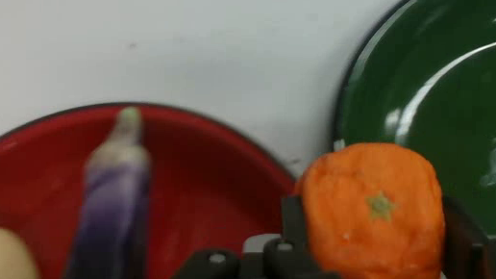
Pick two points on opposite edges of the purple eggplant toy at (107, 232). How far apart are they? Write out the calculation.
Actual size ≈ 3.3 cm
Endpoints: (78, 226), (147, 241)
Size in the image = √((147 − 78)² + (241 − 226)²) = 71 px
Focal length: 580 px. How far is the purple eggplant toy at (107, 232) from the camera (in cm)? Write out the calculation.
Distance = focal length × actual size ÷ size in the image = 580 × 3.3 ÷ 71 = 27.0 cm
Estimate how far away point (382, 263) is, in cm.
15.4
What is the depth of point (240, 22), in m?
0.348
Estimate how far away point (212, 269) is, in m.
0.128
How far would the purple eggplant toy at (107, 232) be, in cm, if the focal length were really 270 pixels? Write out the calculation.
Distance = focal length × actual size ÷ size in the image = 270 × 3.3 ÷ 71 = 12.5 cm
